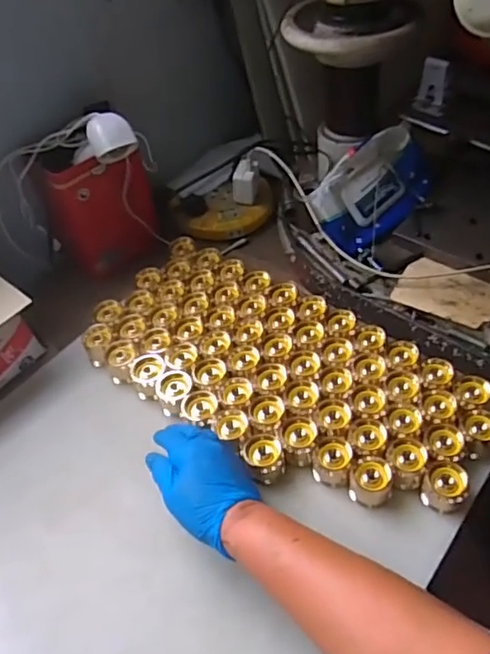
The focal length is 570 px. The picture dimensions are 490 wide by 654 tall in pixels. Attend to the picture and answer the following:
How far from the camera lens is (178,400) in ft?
2.111

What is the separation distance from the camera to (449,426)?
579mm

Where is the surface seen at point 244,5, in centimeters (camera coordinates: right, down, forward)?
(-0.1, -47.6, 83.7)

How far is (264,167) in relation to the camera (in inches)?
36.32

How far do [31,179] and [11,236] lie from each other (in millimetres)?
80

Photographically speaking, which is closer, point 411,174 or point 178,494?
point 178,494

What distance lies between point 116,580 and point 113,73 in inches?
25.27

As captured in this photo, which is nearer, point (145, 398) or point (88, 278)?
point (145, 398)

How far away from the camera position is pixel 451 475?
21.52 inches

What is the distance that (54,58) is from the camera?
74.1 cm

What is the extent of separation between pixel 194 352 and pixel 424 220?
14.17 inches

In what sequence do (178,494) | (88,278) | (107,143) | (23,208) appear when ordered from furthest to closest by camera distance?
(88,278), (23,208), (107,143), (178,494)

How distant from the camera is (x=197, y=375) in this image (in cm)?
66.2

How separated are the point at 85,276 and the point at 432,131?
0.611m

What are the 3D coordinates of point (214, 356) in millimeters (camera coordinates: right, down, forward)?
(-35, 35, 676)

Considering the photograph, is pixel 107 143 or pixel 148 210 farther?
pixel 148 210

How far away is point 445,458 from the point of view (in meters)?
0.558

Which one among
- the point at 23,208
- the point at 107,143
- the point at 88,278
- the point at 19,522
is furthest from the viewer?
the point at 88,278

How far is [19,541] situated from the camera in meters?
0.579

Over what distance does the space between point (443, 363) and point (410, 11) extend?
410 mm

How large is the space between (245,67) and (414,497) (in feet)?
2.267

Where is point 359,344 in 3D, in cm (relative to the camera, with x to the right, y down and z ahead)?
(13.4, 2.0, 66.8)

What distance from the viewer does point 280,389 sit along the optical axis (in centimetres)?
63.9
